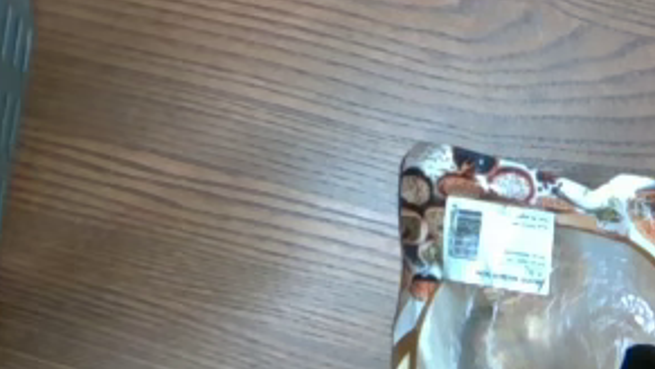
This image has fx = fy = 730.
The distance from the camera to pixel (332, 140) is 0.378 m.
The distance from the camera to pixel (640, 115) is 0.396 m.
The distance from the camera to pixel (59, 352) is 0.364 m.
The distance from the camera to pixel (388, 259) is 0.381 m.
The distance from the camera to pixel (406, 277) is 0.380 m.
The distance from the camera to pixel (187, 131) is 0.369 m.
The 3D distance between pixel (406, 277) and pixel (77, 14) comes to 0.216 m.
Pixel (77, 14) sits 0.363 m from the camera.
